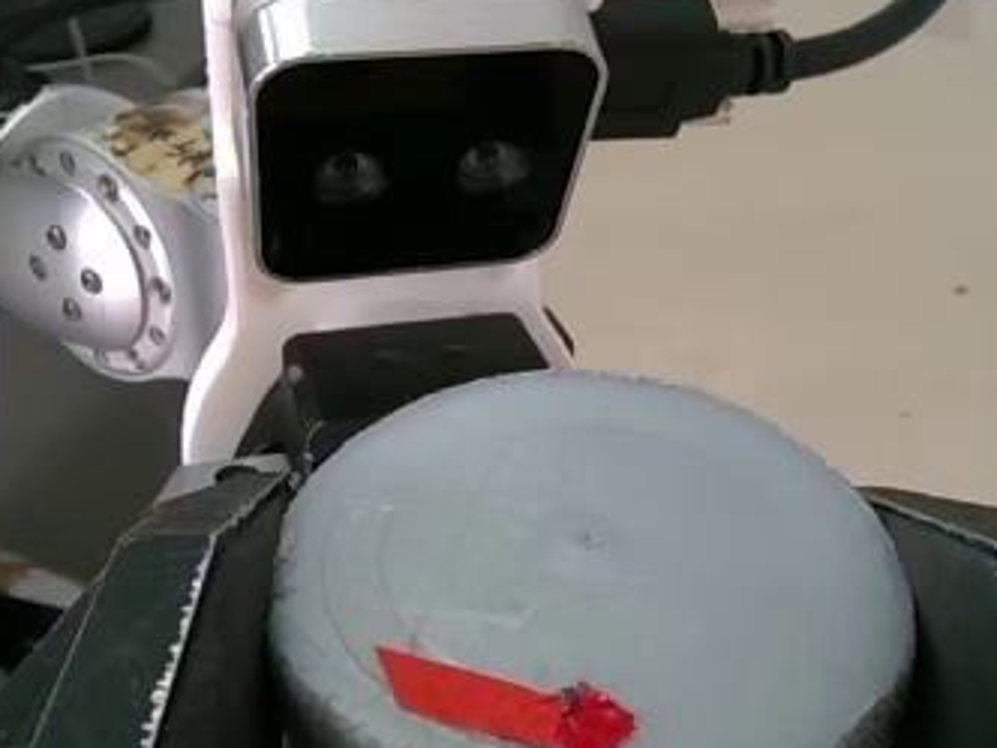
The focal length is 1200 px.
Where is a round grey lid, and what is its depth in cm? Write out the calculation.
Location: (539, 530)
Edge pixels: (273, 601), (898, 685)
Span in the image = √((898 − 273)² + (685 − 601)²) = 631 px
Real span ≈ 4.4 cm
Depth = focal length × real span ÷ span in the image = 1200 × 4.4 ÷ 631 = 8.4 cm
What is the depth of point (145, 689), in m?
0.066
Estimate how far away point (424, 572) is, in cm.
8.7
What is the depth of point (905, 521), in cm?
9.2
